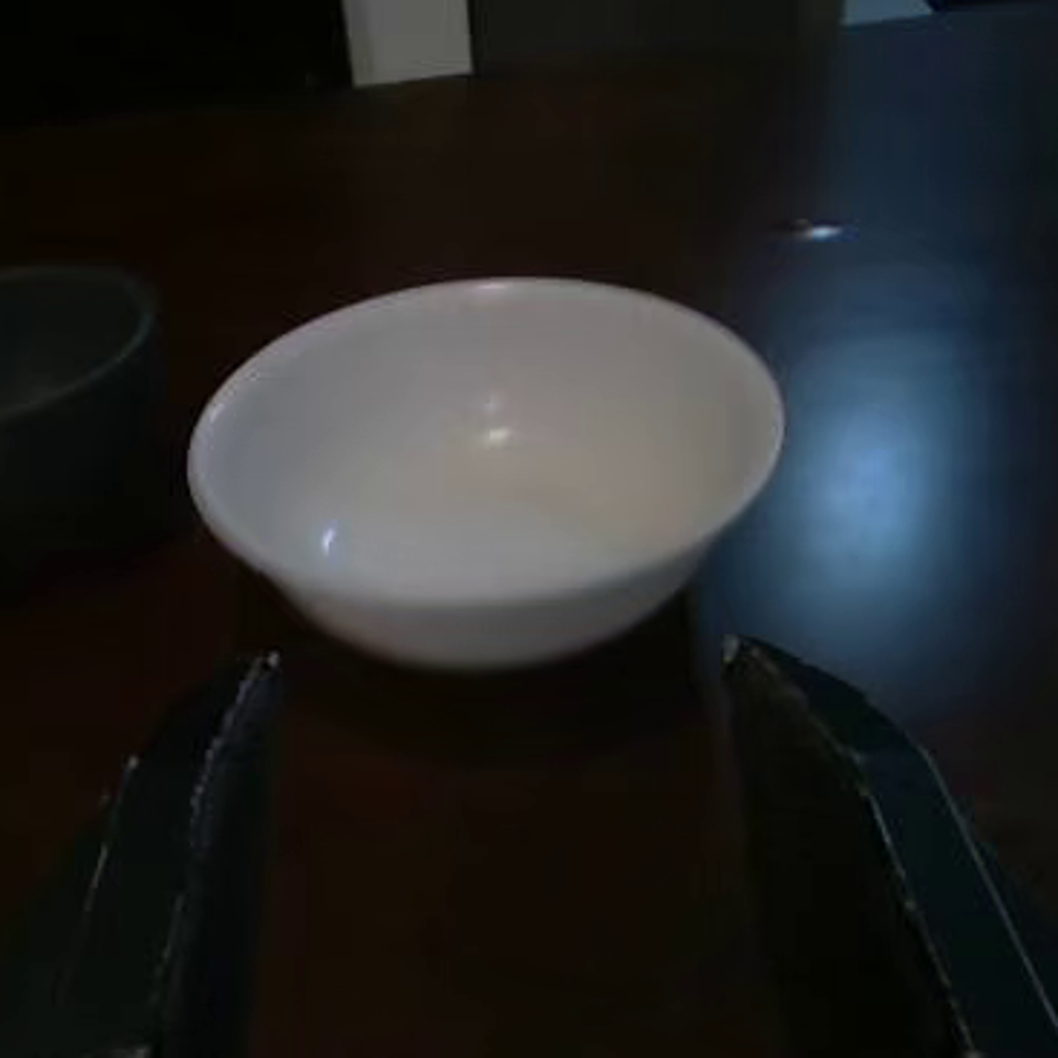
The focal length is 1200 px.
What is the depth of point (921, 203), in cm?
54.1
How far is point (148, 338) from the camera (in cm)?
35.5
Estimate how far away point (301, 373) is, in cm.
34.9
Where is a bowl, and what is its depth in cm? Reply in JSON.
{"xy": [471, 471], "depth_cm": 36.5}
